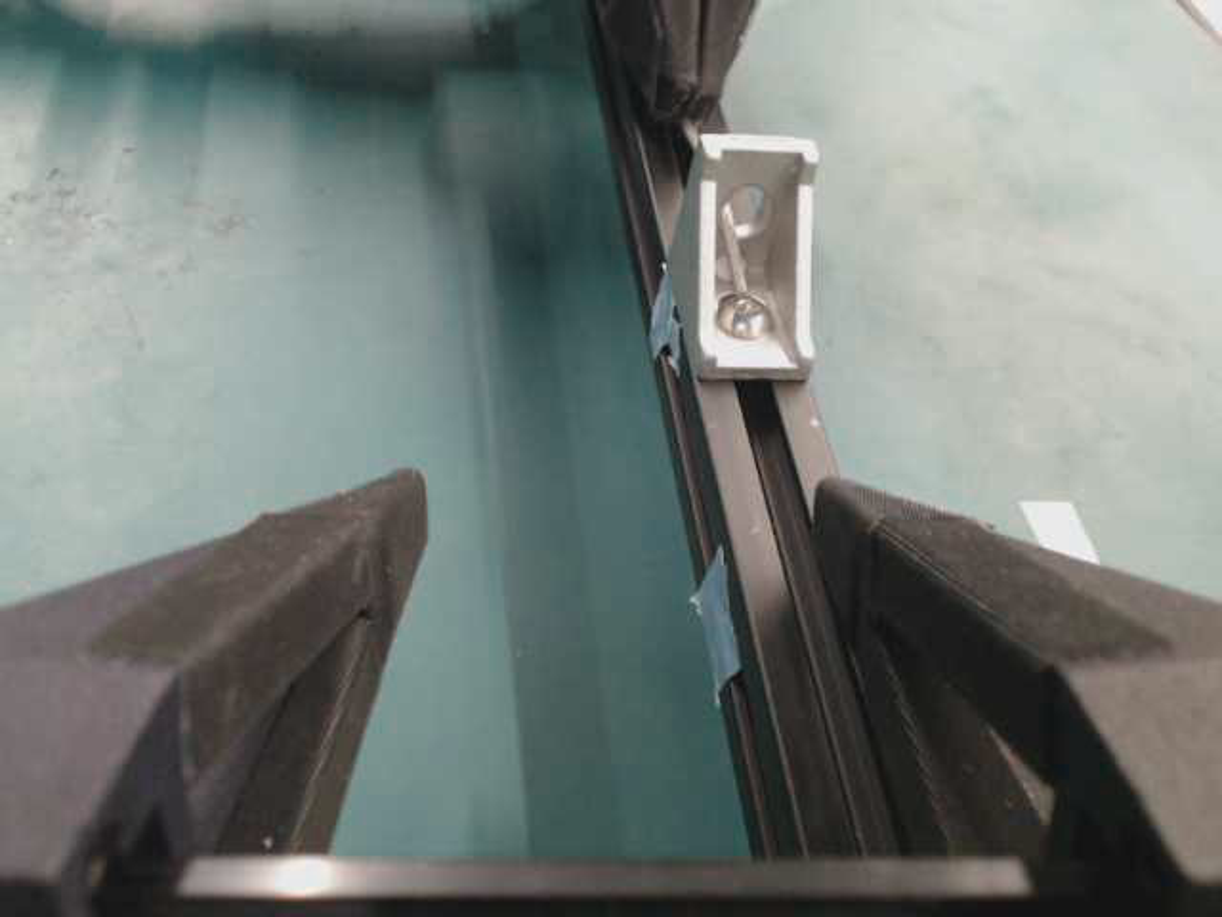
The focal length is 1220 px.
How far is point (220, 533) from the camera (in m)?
0.204
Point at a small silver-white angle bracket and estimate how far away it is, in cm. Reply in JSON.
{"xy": [751, 258], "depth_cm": 20.3}
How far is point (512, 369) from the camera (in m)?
0.240
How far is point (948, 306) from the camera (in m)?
0.273
